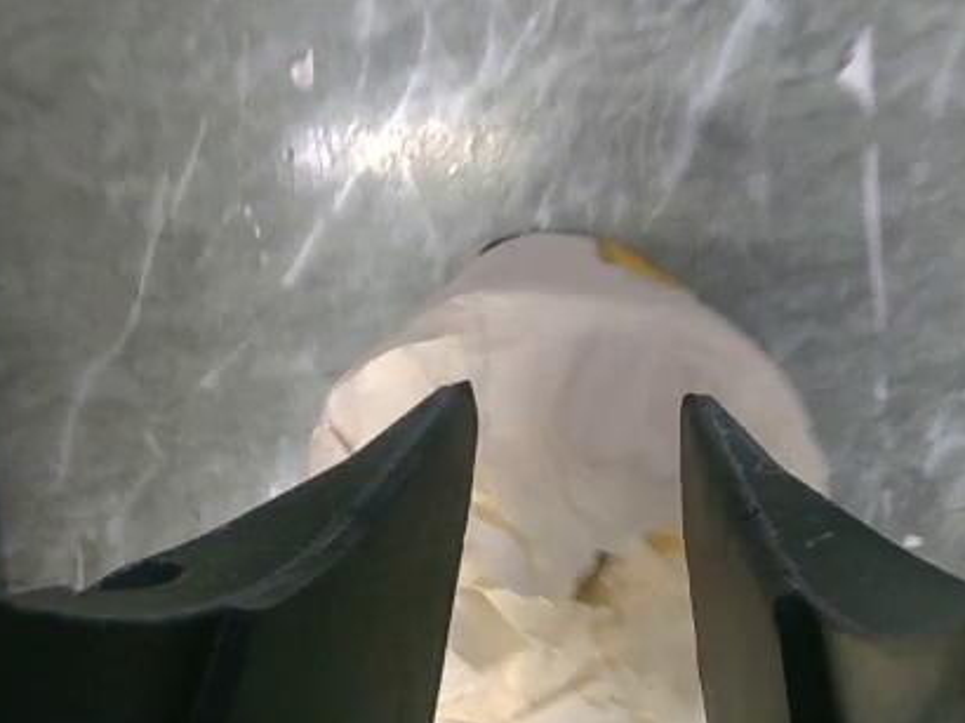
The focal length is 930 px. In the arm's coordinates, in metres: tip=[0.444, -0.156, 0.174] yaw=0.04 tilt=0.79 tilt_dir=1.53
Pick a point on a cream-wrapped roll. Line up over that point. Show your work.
Cream-wrapped roll: pixel (570, 677)
Where the gripper would land: (568, 372)
Offset right in the picture: about 0.000 m
Offset up in the picture: about -0.064 m
Picture right, in the arm's axes = (cos(yaw), sin(yaw)) = (cos(0.04), sin(0.04)) = (0.999, 0.040)
Picture up, in the arm's axes = (-sin(yaw), cos(yaw)) = (-0.040, 0.999)
Move = offset right * picture right + offset up * picture up = 0.000 * (0.999, 0.040) + (-0.064) * (-0.040, 0.999) = (0.003, -0.064) m
Target = tip + move = (0.444, -0.156) + (0.003, -0.064) = (0.447, -0.220) m
Length of the move = sqrt(0.003^2 + (-0.064)^2) = 0.064 m
Lined up already (within 0.02 m)? 0.064 >= 0.02, so no
